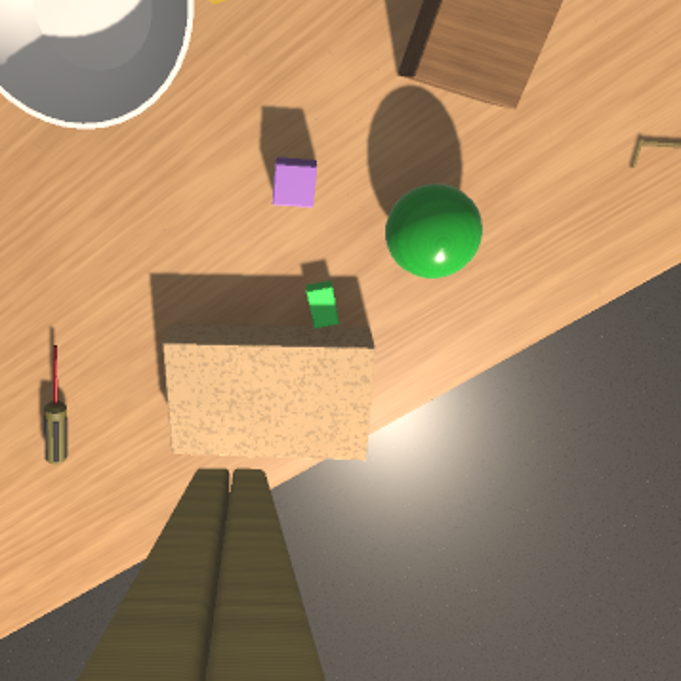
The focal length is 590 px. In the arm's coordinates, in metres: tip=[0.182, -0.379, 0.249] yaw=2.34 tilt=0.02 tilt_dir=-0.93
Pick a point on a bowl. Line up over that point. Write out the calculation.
Bowl: pixel (75, 27)
Spot straight below the gripper: (279, 197)
Offset right in the image ≈ -0.121 m
Offset up in the image ≈ 0.095 m
Image right, in the arm's axes = (cos(yaw), sin(yaw)) = (cos(2.34), sin(2.34)) = (-0.696, 0.718)
Image up, in the arm's axes = (-sin(yaw), cos(yaw)) = (-0.718, -0.696)
Move = offset right · image right + offset up · image up = -0.121 · (-0.696, 0.718) + 0.095 · (-0.718, -0.696) = (0.016, -0.153) m
Target = tip + move = (0.182, -0.379) + (0.016, -0.153) = (0.198, -0.532) m
Length of the move = √(0.016² + (-0.153)²) = 0.154 m
Lined up before the move (within 0.02 m)? 0.154 ≥ 0.02, so no
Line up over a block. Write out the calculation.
Block: pixel (294, 182)
Spot straight below the gripper: (279, 197)
Offset right in the image ≈ 0.009 m
Offset up in the image ≈ 0.009 m
Image right, in the arm's axes = (cos(yaw), sin(yaw)) = (cos(2.34), sin(2.34)) = (-0.696, 0.718)
Image up, in the arm's axes = (-sin(yaw), cos(yaw)) = (-0.718, -0.696)
Move = offset right · image right + offset up · image up = 0.009 · (-0.696, 0.718) + 0.009 · (-0.718, -0.696) = (-0.013, 0.000) m
Target = tip + move = (0.182, -0.379) + (-0.013, 0.000) = (0.169, -0.379) m
Length of the move = √((-0.013)² + 0.000²) = 0.013 m
Lined up before the move (within 0.02 m)? 0.013 < 0.02, so yes
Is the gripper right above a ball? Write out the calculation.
Ball: pixel (433, 231)
Spot straight below the gripper: (279, 197)
Offset right in the image ≈ 0.088 m
Offset up in the image ≈ -0.013 m
Image right, in the arm's axes = (cos(yaw), sin(yaw)) = (cos(2.34), sin(2.34)) = (-0.696, 0.718)
Image up, in the arm's axes = (-sin(yaw), cos(yaw)) = (-0.718, -0.696)
Move = offset right · image right + offset up · image up = 0.088 · (-0.696, 0.718) + (-0.013) · (-0.718, -0.696) = (-0.052, 0.072) m
Target = tip + move = (0.182, -0.379) + (-0.052, 0.072) = (0.130, -0.307) m
Length of the move = √((-0.052)² + 0.072²) = 0.089 m
Lined up (within 0.02 m)? 0.089 ≥ 0.02, so no
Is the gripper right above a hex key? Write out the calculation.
Hex key: pixel (666, 144)
Spot straight below the gripper: (279, 197)
Offset right in the image ≈ 0.232 m
Offset up in the image ≈ 0.028 m
Image right, in the arm's axes = (cos(yaw), sin(yaw)) = (cos(2.34), sin(2.34)) = (-0.696, 0.718)
Image up, in the arm's axes = (-sin(yaw), cos(yaw)) = (-0.718, -0.696)
Move = offset right · image right + offset up · image up = 0.232 · (-0.696, 0.718) + 0.028 · (-0.718, -0.696) = (-0.182, 0.147) m
Target = tip + move = (0.182, -0.379) + (-0.182, 0.147) = (0.000, -0.232) m
Length of the move = √((-0.182)² + 0.147²) = 0.234 m
Lined up (within 0.02 m)? 0.234 ≥ 0.02, so no
